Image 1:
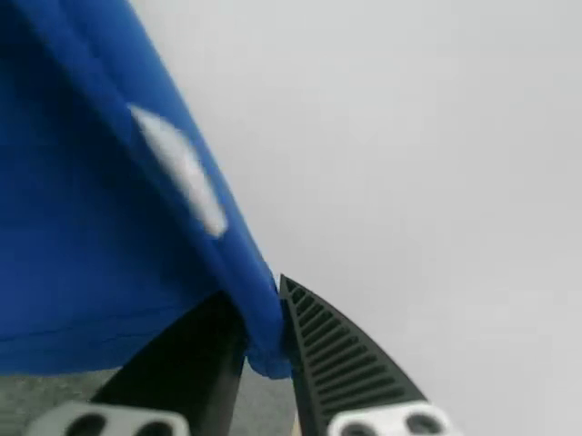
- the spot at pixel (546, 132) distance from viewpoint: 45.0 cm
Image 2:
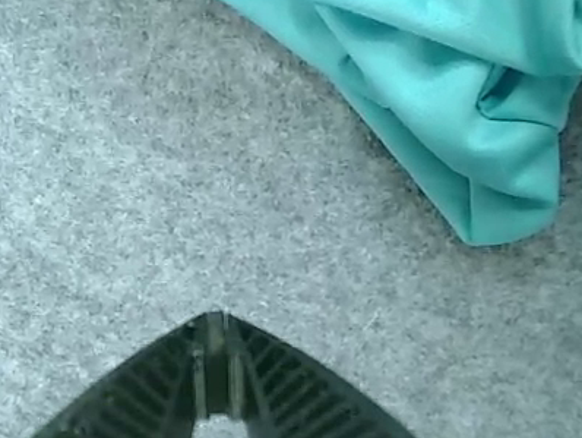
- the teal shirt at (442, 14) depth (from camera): 16.7 cm
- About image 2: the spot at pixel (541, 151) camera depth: 18.4 cm
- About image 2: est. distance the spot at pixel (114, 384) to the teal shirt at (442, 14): 11.9 cm
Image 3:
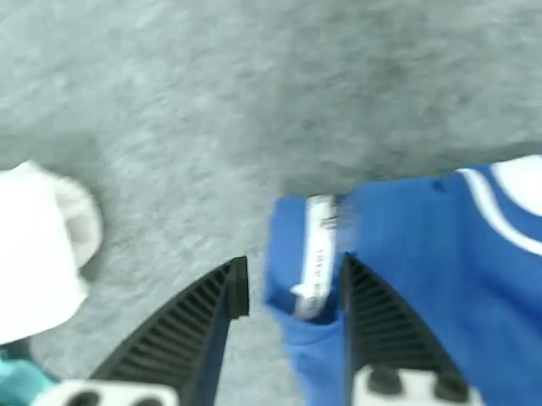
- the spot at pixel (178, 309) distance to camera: 10.3 cm
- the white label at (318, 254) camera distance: 15.7 cm
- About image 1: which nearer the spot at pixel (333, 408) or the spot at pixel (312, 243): the spot at pixel (333, 408)
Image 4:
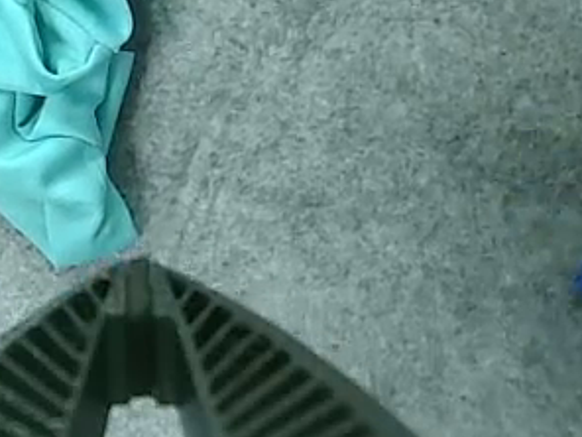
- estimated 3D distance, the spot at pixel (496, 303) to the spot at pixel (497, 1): 10.0 cm
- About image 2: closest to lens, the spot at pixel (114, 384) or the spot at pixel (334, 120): the spot at pixel (114, 384)
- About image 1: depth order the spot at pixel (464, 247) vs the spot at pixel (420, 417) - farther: the spot at pixel (464, 247)
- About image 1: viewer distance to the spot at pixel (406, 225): 56.6 cm
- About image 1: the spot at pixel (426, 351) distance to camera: 63.5 cm
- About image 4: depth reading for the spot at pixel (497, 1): 29.9 cm
